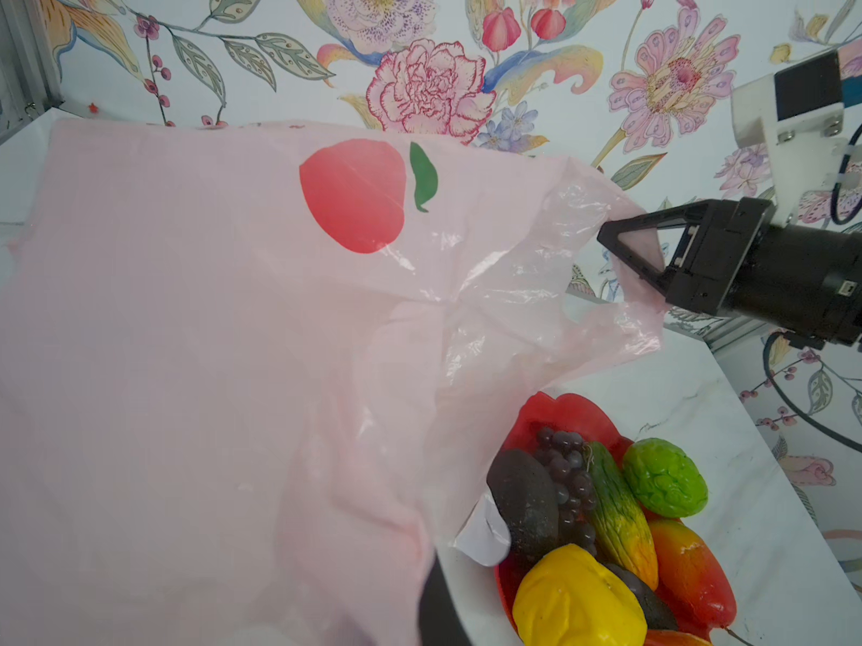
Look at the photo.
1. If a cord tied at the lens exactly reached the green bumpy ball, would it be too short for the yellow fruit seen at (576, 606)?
no
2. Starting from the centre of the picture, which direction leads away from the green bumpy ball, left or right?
left
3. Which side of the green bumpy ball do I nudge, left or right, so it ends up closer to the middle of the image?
right
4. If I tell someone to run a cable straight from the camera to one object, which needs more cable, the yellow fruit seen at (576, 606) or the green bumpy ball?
the green bumpy ball
